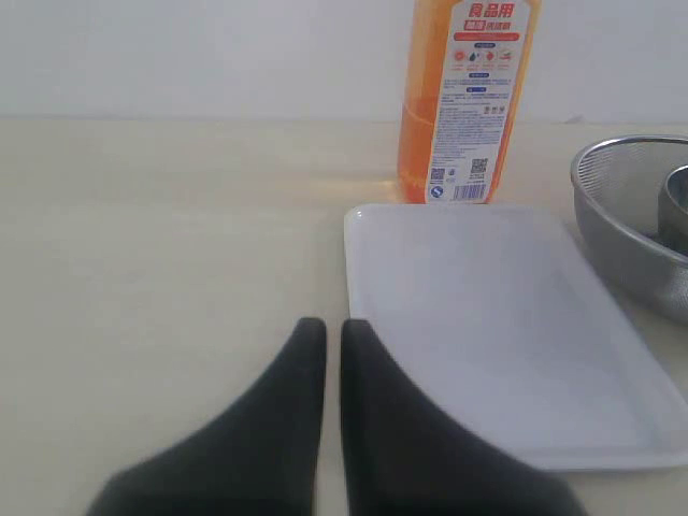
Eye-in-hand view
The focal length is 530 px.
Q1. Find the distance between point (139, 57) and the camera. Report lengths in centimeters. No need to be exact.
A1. 61

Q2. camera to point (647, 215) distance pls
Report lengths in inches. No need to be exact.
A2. 18

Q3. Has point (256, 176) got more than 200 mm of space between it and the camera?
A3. Yes

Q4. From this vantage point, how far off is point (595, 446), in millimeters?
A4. 291

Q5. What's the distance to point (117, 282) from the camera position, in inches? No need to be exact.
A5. 16

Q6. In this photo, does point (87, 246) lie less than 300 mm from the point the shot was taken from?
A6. No

